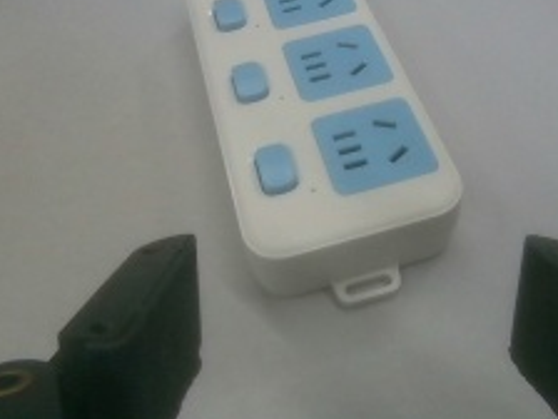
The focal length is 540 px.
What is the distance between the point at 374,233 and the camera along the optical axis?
6.29 inches

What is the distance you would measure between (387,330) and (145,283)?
10.9 cm

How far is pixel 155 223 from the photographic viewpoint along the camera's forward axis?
0.684 ft

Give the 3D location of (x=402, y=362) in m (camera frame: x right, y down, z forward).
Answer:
(0.039, 0.048, 0.166)

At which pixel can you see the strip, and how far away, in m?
(332,110), 0.188 m

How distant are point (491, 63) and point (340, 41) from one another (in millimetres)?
75

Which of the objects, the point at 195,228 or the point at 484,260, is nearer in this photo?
the point at 484,260

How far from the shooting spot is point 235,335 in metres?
0.178

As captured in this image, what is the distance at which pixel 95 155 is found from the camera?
9.13 inches

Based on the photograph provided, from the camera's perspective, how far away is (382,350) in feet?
0.556

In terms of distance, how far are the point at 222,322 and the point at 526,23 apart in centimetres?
19.2

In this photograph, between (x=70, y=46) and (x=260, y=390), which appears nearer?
(x=260, y=390)

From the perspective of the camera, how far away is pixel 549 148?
20.6cm

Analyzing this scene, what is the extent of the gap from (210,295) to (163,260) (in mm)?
101

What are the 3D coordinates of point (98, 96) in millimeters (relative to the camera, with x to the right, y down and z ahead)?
(-81, -51, 252)

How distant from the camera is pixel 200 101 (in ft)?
0.796

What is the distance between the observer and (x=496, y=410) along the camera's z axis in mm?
155

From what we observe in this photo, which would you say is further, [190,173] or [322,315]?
[190,173]
